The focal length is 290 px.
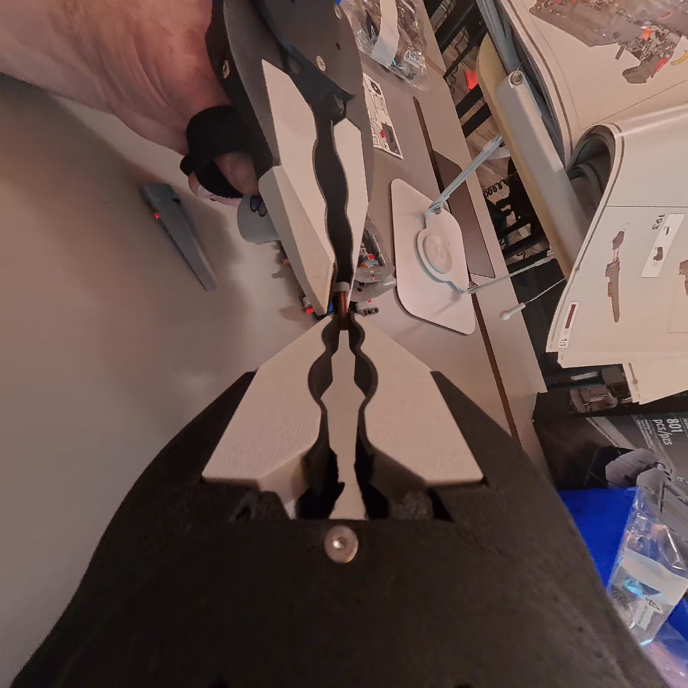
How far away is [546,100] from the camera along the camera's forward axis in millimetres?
263

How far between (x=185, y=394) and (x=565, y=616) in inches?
8.48

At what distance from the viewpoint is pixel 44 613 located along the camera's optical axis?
0.142 meters

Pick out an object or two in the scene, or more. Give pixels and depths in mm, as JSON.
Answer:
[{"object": "open instruction booklet", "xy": [614, 283], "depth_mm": 266}]

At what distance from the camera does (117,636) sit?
40 millimetres

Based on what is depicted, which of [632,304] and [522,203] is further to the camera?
[522,203]

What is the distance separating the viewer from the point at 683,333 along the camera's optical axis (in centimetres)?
27.8

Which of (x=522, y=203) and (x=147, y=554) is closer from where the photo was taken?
(x=147, y=554)

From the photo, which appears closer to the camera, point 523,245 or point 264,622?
point 264,622

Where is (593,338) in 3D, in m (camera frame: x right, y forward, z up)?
(0.245, 0.283, 0.005)

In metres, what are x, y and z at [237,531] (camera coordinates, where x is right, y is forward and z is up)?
(-0.019, 0.051, -0.033)

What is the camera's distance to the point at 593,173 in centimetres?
25.2

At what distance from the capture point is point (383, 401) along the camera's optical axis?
0.273 ft

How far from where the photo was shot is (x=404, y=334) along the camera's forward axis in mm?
355

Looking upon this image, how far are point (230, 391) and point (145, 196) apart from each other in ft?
0.686

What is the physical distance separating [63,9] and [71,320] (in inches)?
6.12

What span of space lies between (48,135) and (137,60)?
4.73 inches

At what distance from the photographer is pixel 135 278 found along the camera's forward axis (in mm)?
205
